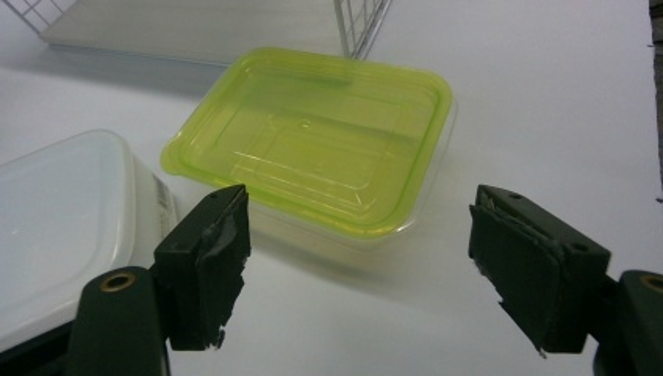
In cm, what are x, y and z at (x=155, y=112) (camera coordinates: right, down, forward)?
(-16.0, -6.9, 30.9)

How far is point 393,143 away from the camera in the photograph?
0.243m

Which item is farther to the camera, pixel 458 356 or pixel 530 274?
pixel 458 356

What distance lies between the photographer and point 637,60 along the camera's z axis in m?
0.240

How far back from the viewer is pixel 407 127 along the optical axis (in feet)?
0.811

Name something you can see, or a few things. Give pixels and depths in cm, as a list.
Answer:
- green container (313, 149): 25.3 cm

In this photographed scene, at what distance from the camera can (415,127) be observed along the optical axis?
0.246m

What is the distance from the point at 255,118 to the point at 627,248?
25.7cm

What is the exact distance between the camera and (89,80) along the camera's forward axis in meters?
0.355

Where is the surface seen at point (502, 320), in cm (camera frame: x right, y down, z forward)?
(8.8, 6.8, 17.4)

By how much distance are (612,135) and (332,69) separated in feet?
0.644

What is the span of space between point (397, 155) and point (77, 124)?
0.304m

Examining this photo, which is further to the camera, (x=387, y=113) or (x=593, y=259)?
(x=387, y=113)

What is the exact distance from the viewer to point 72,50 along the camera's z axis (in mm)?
391

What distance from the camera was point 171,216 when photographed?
0.231m

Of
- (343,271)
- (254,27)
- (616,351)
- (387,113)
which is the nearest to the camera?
(616,351)

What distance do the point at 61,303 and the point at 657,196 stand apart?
1.018ft

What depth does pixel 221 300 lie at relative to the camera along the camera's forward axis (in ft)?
0.246
